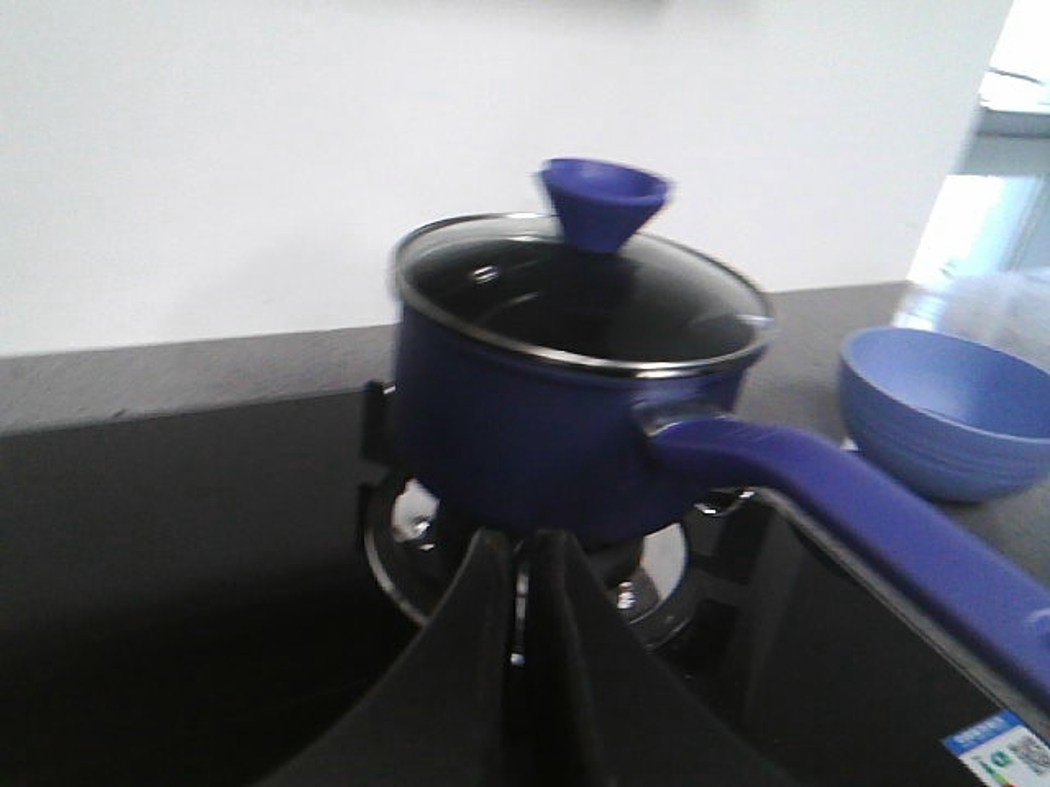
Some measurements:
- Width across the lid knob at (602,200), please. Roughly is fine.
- 41 mm.
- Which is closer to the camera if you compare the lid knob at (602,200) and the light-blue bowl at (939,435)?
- The lid knob.
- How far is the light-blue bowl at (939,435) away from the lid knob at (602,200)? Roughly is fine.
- 276 mm.
